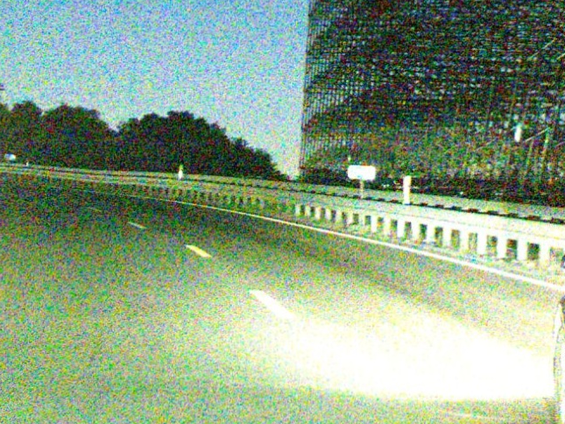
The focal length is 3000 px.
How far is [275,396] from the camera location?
19.2 m

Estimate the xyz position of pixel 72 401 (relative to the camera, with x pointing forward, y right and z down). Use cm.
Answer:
(1851, -130, 116)

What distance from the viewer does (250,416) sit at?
17.7 meters

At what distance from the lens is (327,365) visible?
2194cm

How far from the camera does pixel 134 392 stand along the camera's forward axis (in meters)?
19.3

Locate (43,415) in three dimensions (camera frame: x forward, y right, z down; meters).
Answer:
(17.61, -1.40, 1.19)

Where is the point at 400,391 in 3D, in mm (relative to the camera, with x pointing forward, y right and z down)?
(19624, 770, 1162)

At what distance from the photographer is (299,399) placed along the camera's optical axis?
18648mm

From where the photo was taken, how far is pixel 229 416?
58.0ft

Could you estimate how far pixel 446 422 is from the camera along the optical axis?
17.4 metres

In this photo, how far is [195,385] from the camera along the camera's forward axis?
65.6ft

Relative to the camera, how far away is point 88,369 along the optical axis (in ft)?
69.3

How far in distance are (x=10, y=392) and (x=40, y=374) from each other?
5.44 feet
